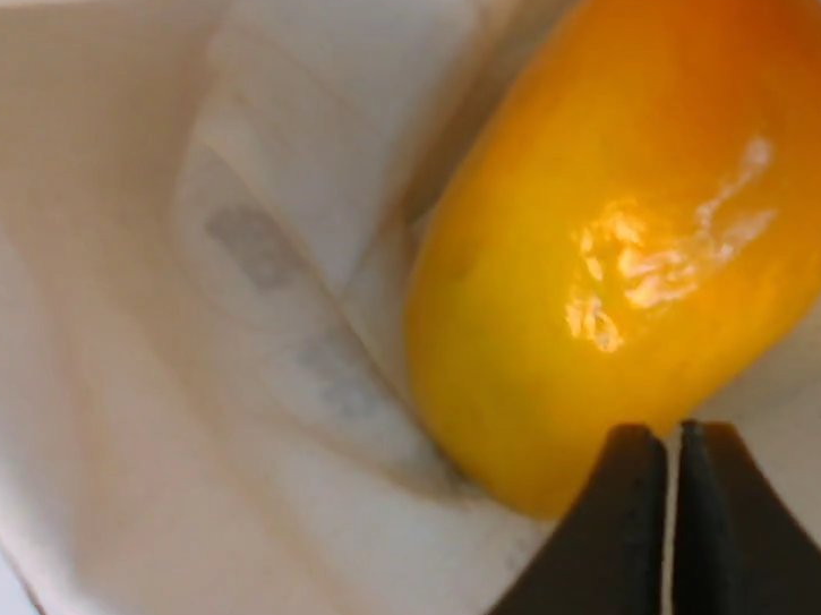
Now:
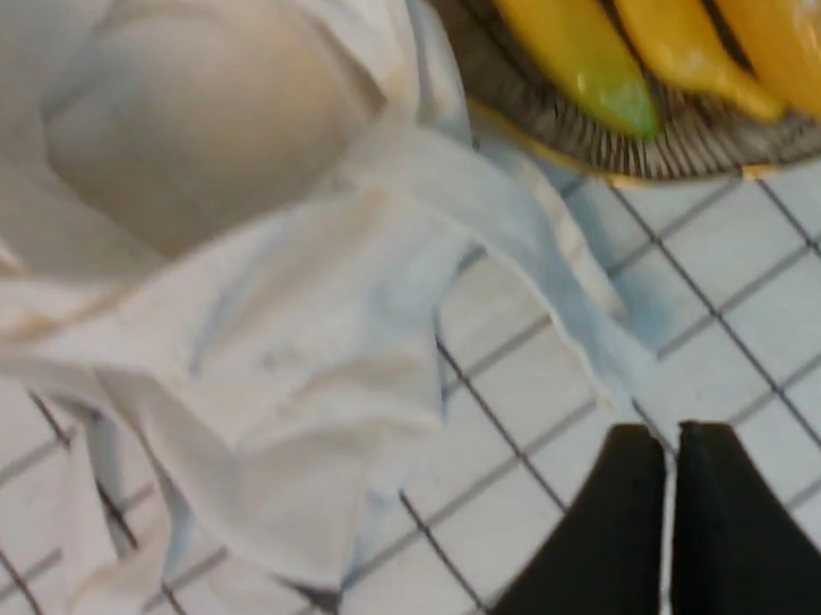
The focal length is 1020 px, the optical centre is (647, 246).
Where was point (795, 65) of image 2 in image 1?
out of view
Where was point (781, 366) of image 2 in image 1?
out of view
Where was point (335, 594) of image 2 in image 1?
out of view
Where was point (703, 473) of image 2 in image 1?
on the gripper
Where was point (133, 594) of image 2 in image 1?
out of view
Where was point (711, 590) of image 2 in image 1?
on the gripper
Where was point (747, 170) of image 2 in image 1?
out of view
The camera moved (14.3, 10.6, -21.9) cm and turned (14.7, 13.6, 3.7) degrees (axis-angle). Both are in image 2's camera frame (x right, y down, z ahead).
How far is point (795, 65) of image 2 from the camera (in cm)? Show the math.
In image 1: out of view, so can't triangulate
Depth by eye ≈ 35.8 cm
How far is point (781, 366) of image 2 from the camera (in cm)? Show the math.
In image 1: out of view, so can't triangulate
Depth by eye ≈ 39.4 cm
